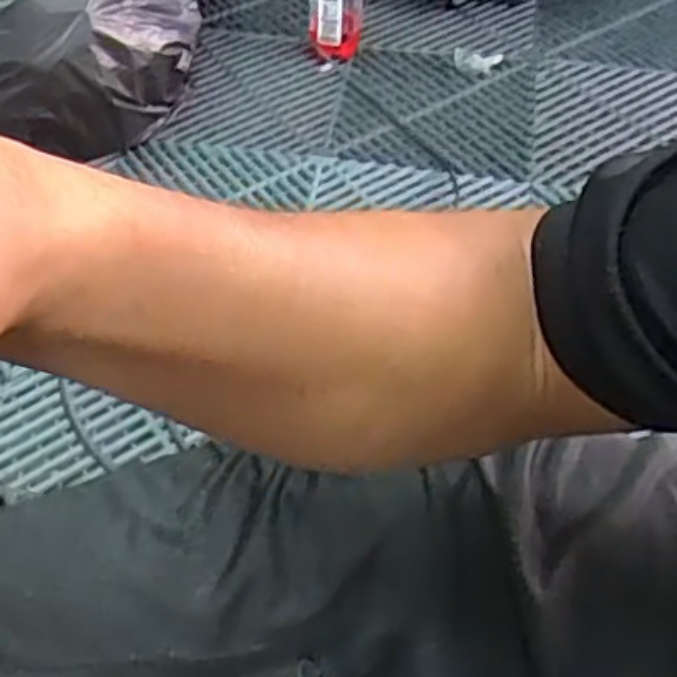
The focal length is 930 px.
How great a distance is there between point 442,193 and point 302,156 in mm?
136

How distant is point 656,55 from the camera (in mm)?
991

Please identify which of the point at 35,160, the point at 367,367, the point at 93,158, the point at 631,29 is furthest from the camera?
the point at 631,29

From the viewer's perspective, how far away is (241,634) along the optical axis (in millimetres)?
532

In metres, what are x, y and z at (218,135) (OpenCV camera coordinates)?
(-0.119, -0.201, 0.893)

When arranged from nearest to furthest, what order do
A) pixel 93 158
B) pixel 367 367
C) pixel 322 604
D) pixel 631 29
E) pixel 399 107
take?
1. pixel 367 367
2. pixel 322 604
3. pixel 93 158
4. pixel 399 107
5. pixel 631 29

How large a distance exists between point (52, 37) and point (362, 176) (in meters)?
0.308

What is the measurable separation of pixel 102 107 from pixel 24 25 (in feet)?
0.319

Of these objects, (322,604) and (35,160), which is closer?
(35,160)

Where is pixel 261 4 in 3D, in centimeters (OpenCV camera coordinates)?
(-8.7, -38.0, 101.5)

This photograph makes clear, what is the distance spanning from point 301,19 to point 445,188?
0.986 ft

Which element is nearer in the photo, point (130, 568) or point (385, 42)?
point (130, 568)

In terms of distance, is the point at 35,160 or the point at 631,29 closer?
the point at 35,160

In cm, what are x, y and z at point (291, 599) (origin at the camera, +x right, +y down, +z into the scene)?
(-2.7, 14.1, 52.5)

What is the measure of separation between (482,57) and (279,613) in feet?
2.126

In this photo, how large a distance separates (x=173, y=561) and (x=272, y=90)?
1.830 ft

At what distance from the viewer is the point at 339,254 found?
11.04 inches

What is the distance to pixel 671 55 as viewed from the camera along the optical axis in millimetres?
996

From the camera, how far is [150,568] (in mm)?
532

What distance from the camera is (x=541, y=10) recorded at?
1027 millimetres

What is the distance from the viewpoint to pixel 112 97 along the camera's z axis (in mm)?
789

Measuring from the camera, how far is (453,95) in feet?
3.082

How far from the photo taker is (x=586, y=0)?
1.053m
